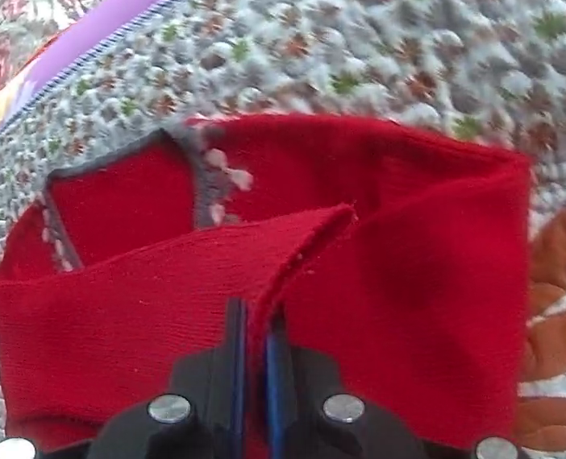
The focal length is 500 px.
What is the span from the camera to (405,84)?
0.706ft

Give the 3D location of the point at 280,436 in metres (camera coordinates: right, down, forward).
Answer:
(0.000, 0.035, 0.079)

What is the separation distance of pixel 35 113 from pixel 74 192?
10.6cm

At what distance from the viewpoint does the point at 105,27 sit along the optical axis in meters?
0.333

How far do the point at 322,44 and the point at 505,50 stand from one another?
0.086 m

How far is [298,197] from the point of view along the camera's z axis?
9.54 inches

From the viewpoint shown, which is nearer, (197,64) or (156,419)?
(156,419)

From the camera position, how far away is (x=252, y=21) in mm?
244

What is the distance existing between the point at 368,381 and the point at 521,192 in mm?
107

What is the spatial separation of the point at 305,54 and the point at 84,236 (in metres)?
0.217

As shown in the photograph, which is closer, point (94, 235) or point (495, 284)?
point (495, 284)

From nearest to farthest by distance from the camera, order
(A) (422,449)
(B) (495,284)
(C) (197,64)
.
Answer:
(A) (422,449), (B) (495,284), (C) (197,64)

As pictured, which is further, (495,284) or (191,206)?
(191,206)

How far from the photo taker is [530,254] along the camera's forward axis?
203 millimetres

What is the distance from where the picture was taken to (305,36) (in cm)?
22.8

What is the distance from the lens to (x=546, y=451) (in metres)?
0.182

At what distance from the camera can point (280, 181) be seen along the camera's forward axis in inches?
9.64

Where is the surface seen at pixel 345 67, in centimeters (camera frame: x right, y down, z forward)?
(3.0, -7.6, 22.3)

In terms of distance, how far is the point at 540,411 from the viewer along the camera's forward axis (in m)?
0.188

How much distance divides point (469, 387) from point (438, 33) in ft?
0.507

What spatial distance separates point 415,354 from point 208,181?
14.3 cm

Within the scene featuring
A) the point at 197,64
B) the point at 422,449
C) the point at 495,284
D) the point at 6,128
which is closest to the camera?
the point at 422,449

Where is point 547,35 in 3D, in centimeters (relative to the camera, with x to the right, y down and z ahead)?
(11.2, -7.8, 17.4)
